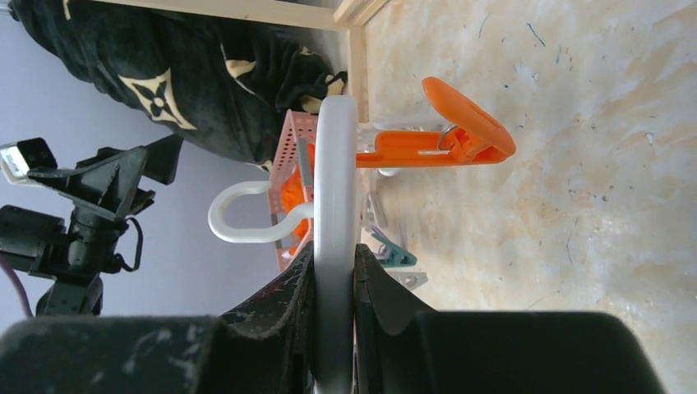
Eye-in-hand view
Calculate the distance from the surface at (549, 281) to the surface at (662, 77).
[a] 10.3 inches
[b] 5.4 inches
-> b
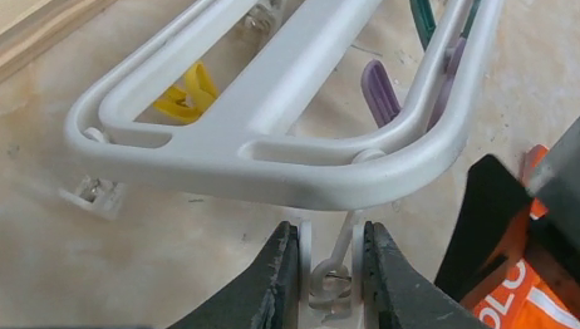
Calculate the distance from the surface at (249, 69) to the surface at (168, 221).
[a] 16.8 inches
[b] 4.5 inches
[c] 8.7 inches
-> b
